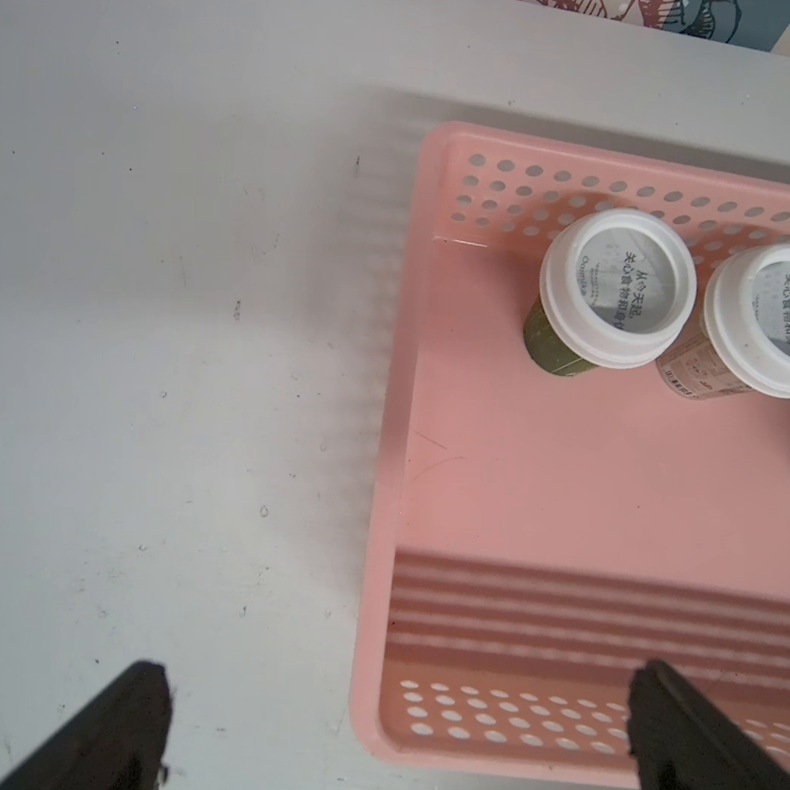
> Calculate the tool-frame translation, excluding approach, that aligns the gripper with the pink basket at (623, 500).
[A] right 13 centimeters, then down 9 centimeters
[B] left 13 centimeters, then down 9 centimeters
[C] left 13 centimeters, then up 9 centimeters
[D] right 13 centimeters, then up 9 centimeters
[A] right 13 centimeters, then down 9 centimeters
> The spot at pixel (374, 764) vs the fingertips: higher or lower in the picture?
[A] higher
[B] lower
[B] lower
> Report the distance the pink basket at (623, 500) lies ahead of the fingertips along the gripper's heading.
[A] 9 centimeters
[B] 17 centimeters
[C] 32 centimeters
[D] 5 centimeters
[B] 17 centimeters
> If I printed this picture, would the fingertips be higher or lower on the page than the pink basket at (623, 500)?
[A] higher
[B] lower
[B] lower
